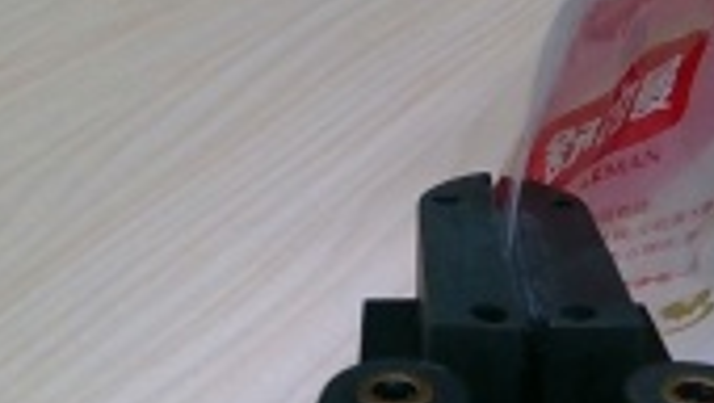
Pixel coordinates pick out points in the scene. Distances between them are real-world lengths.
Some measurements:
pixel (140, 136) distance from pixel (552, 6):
20 cm
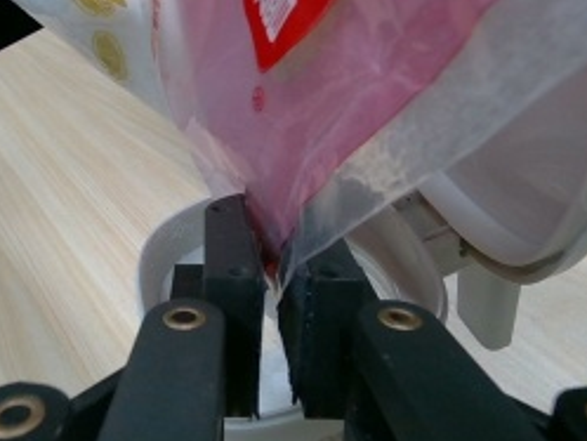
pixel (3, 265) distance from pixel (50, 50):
29 cm
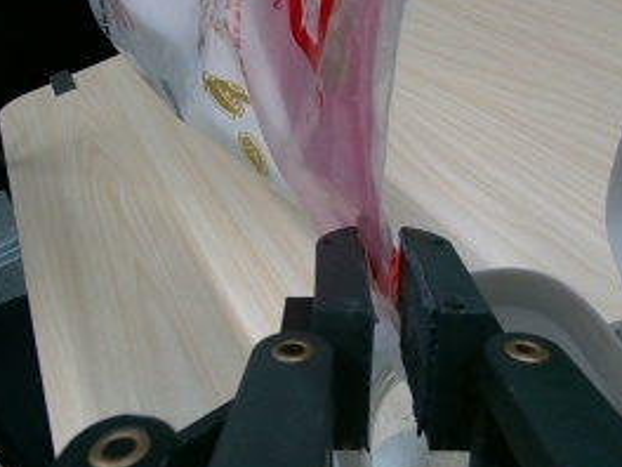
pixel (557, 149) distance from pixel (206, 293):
23 cm
